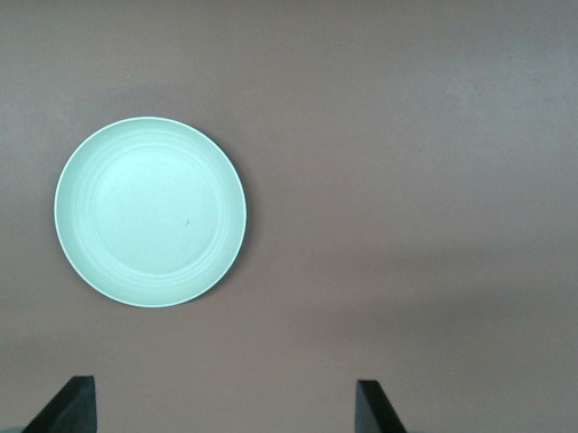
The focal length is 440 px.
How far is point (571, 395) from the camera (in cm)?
58.0
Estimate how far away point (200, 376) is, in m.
0.572
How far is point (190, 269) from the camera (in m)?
0.548
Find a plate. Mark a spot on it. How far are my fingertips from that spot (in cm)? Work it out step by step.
Where the fingertips would meet: pixel (229, 387), depth ≈ 16.4 cm
Plate: pixel (150, 199), depth ≈ 54.0 cm
Ahead = object depth - fingertip depth = 54.0 - 16.4 = 37.6 cm
Right of the fingertips ≈ -12.2 cm
Down from the fingertips ≈ -9.3 cm
Total distance = sqrt(ahead^2 + right^2 + down^2) = sqrt(37.6^2 + (-12.2)^2 + (-9.3)^2) = 40.6 cm
